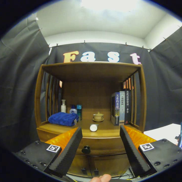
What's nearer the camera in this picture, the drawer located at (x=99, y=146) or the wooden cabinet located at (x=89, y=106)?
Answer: drawer
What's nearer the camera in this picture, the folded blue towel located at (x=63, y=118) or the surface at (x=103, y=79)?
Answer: folded blue towel located at (x=63, y=118)
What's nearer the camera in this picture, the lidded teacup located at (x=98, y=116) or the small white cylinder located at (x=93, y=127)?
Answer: small white cylinder
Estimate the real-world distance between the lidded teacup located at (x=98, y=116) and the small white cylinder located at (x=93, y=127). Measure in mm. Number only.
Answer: 224
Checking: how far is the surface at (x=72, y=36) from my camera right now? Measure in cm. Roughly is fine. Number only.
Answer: 124
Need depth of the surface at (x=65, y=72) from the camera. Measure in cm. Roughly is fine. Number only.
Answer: 56
